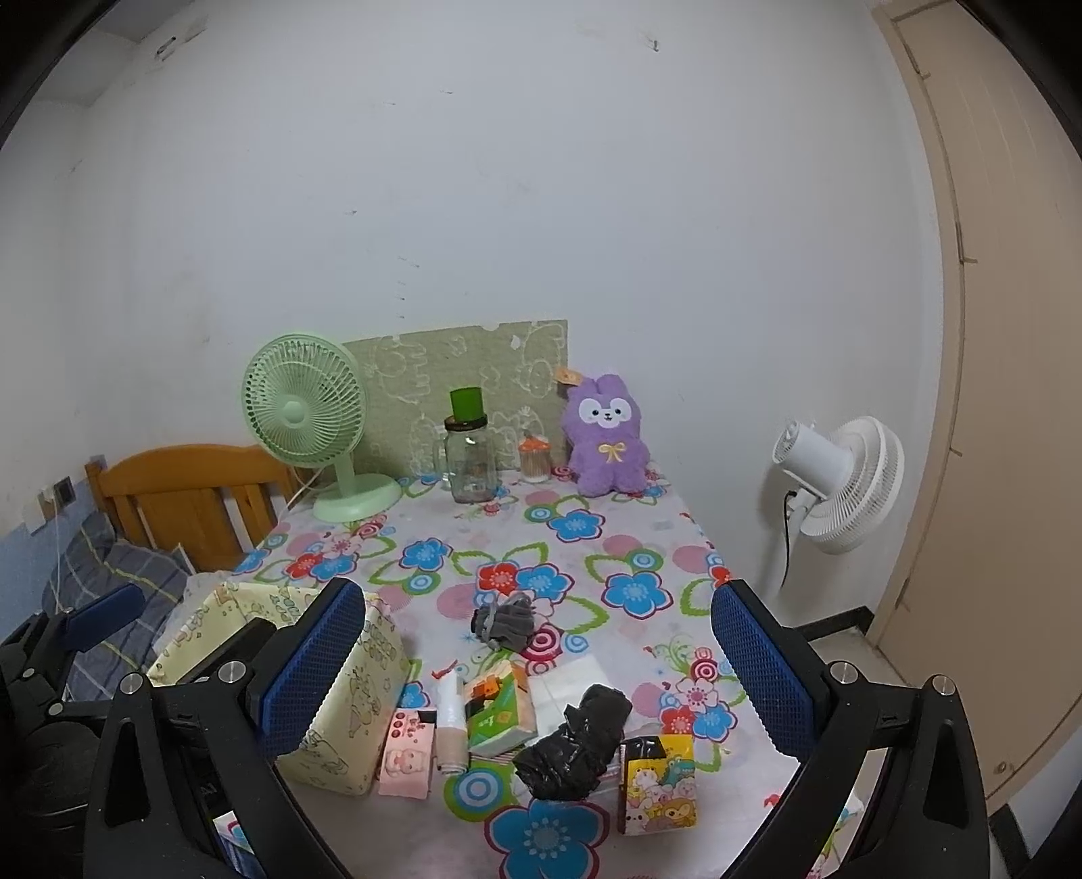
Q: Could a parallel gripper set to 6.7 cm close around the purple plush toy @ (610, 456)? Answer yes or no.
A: No
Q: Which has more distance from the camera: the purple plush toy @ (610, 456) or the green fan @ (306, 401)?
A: The purple plush toy is further away.
